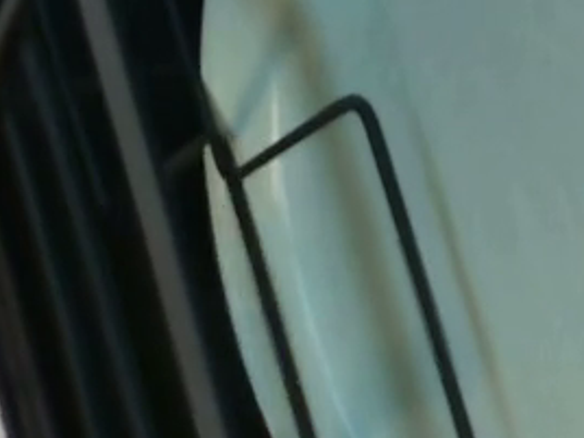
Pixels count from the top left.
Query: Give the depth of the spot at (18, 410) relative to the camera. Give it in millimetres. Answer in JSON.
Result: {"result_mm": 344}
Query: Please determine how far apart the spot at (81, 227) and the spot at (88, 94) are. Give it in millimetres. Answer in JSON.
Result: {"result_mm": 36}
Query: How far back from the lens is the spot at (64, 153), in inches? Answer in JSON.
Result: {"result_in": 13.7}
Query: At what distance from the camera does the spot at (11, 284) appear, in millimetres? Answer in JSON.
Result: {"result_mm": 345}
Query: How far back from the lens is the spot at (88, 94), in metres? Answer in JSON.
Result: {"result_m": 0.352}
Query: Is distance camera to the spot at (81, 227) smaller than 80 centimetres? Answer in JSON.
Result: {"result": true}
